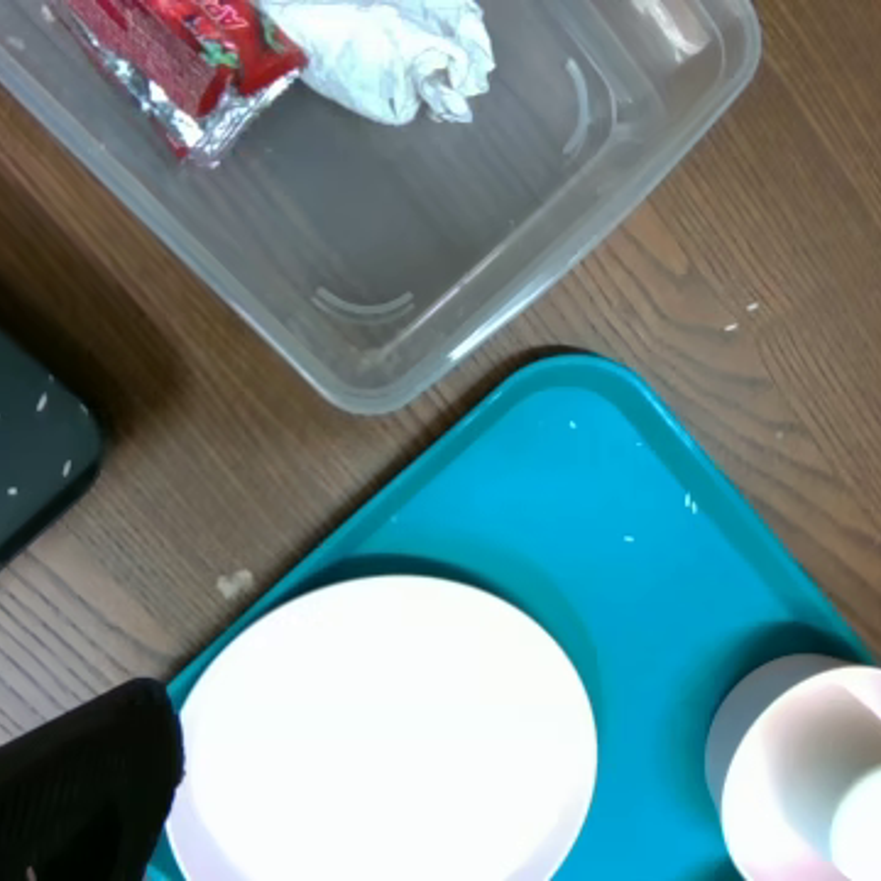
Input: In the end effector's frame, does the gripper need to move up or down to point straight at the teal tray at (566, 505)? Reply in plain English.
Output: For pointing at the teal tray at (566, 505), the required vertical shift in the gripper's own frame is down.
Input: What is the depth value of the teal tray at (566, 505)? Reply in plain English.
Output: The distance between the lens and the teal tray at (566, 505) is 0.370 m.
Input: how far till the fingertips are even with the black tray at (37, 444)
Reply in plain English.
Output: The axial distance from the jaws to the black tray at (37, 444) is 0.208 m.
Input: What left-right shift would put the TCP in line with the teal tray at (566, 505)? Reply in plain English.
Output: The left/right gap between the gripper fingers and the teal tray at (566, 505) measures 0.003 m right.
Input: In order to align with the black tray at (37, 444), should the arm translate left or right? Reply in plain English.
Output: In the photo, the black tray at (37, 444) is found to the left of the gripper.
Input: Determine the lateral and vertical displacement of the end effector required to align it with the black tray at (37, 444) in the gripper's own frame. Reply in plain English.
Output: To line the gripper up with the black tray at (37, 444) in its own frame, it should move 0.206 m left and 0.064 m down.
